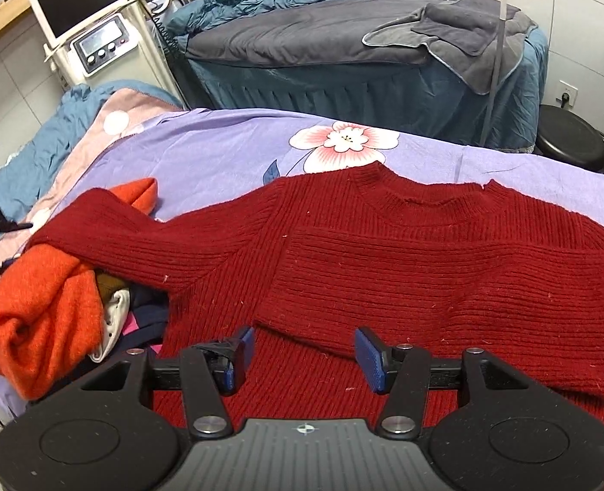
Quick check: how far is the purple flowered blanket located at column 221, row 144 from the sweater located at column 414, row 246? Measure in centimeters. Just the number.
40.1
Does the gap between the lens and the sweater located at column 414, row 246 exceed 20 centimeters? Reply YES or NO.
YES.
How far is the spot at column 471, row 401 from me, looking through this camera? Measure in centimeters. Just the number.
5.8
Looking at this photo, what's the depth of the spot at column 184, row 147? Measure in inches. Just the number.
22.6
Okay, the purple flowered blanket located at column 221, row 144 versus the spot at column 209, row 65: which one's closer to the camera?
purple flowered blanket located at column 221, row 144
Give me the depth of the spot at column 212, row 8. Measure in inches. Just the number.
48.9
